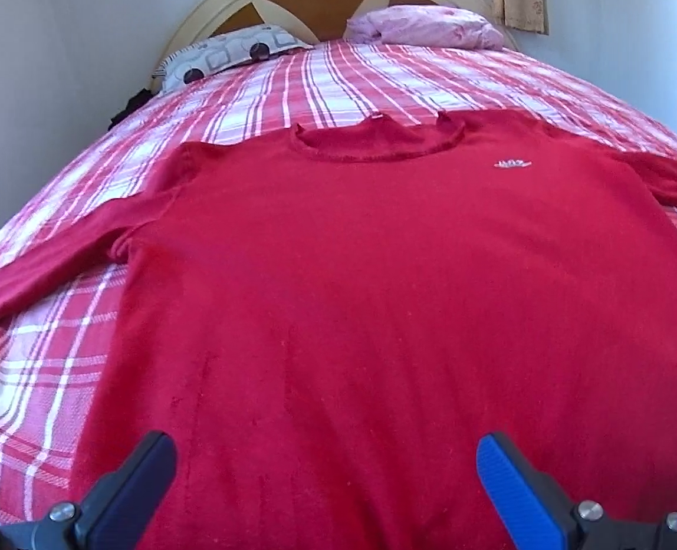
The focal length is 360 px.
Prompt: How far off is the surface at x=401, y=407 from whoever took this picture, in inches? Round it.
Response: 5

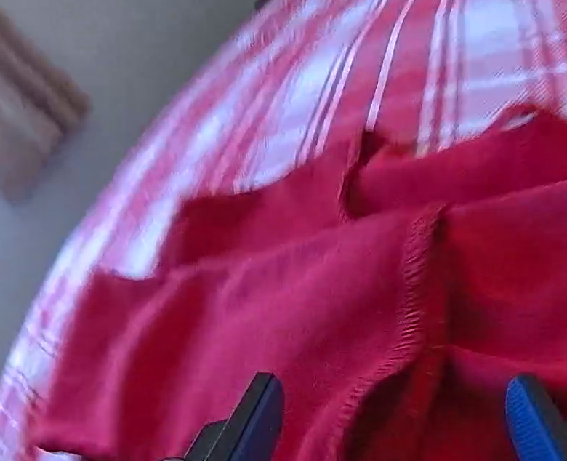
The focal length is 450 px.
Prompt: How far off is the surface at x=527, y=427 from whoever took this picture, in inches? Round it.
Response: 3

